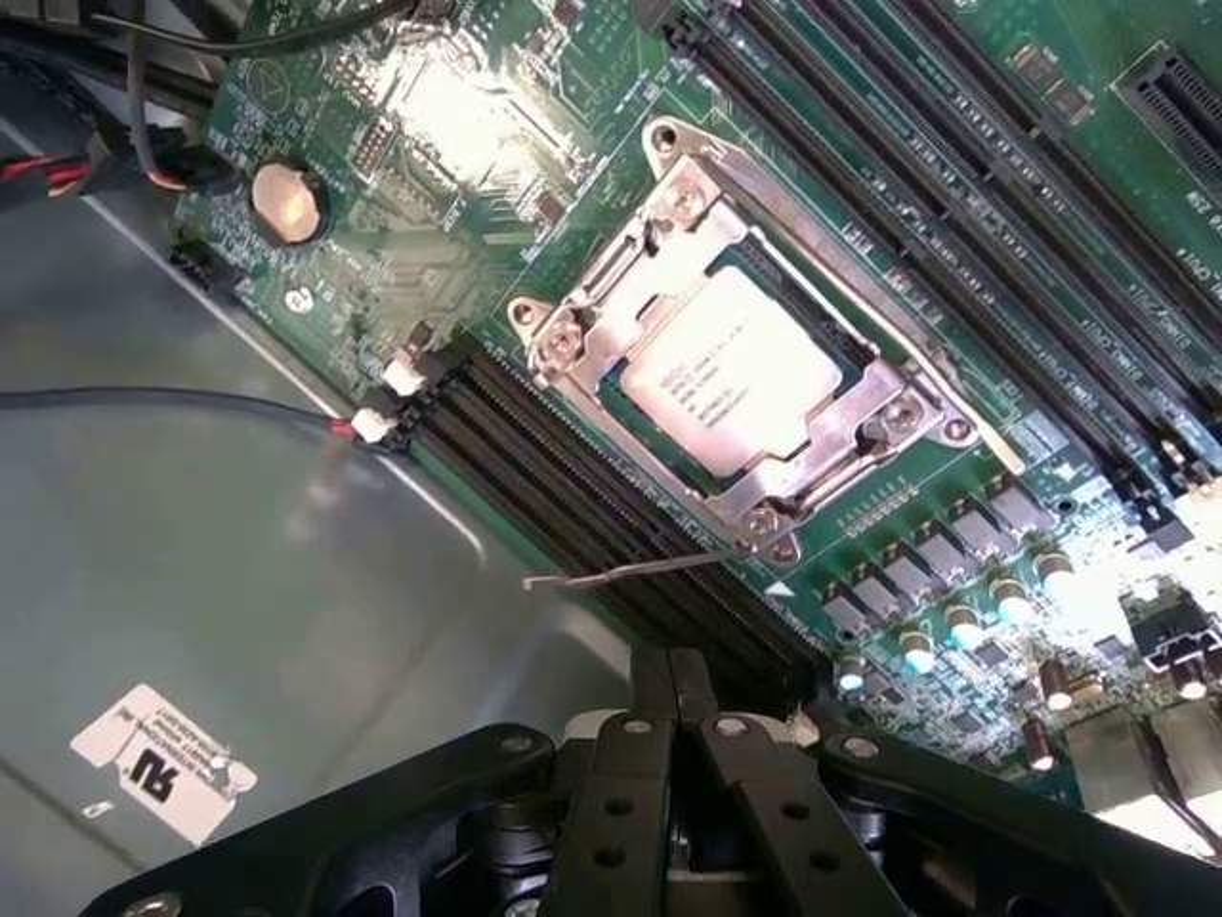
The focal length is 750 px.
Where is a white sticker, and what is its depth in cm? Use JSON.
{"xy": [161, 765], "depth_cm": 14.4}
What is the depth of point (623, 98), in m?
0.17
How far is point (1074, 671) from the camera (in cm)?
20.0
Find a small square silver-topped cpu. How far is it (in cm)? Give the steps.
Position in the image: (736, 373)
Endpoints: (670, 317), (801, 448)
Span in the image = √((801 - 670)² + (448 - 317)²) = 185 px
True span ≈ 4.5 cm
Distance = focal length × true span / span in the image = 750 × 4.5 / 185 = 18.2 cm
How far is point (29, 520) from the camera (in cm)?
15.6
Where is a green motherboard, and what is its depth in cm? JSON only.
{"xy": [442, 113], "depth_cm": 18.0}
